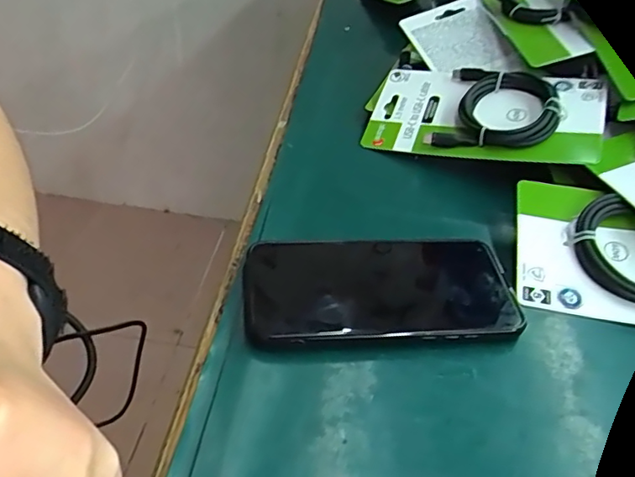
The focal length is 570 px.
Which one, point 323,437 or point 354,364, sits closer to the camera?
point 323,437

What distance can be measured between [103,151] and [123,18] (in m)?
0.355

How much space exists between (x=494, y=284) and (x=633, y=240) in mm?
109

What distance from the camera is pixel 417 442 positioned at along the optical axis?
0.277 meters

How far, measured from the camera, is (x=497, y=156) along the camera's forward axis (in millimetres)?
442

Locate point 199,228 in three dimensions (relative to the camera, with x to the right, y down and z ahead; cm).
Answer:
(-32.1, -2.6, 154.2)

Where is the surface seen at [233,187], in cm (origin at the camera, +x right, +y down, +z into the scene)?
(-21.6, -13.2, 146.7)

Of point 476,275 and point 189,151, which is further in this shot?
point 189,151

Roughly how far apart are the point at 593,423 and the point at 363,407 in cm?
12.0

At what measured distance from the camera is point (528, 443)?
0.281 m

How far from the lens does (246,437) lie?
268 mm

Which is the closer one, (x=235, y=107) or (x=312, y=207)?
(x=312, y=207)

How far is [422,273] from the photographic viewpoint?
0.355m

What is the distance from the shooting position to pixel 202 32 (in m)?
1.307

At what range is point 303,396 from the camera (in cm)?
28.7

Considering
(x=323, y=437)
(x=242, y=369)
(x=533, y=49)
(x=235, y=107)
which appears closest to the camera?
(x=323, y=437)

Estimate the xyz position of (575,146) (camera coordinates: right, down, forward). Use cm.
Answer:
(19.5, -7.0, 42.9)

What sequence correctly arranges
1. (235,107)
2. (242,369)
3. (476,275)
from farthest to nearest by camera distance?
(235,107), (476,275), (242,369)

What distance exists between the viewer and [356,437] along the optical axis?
27.5 centimetres

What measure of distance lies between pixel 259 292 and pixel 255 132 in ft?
3.544

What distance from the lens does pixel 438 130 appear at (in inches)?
18.32

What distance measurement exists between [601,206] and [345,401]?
0.225 meters

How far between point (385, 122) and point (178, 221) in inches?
45.45
